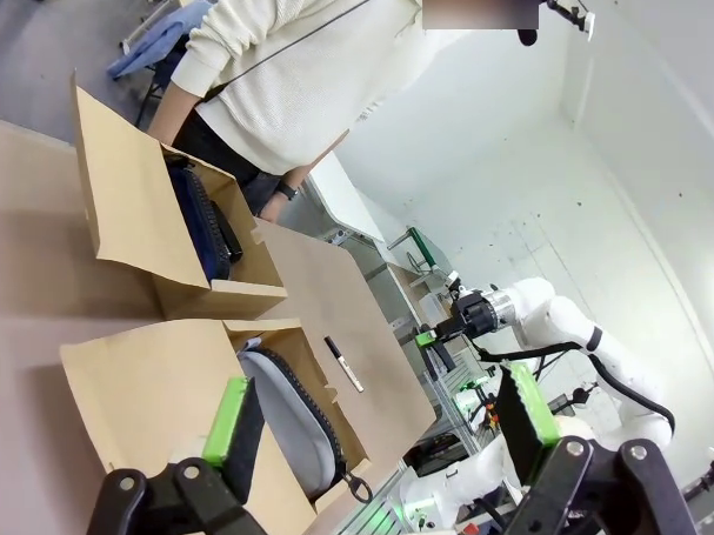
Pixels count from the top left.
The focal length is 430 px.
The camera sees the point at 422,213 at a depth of 3.58 m.
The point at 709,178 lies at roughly 2.10 m from the camera.
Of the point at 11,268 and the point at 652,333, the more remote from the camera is the point at 652,333.
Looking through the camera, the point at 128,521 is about 0.07 m away.
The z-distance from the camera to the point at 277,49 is 0.72 m.
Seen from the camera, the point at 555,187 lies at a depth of 3.23 m.
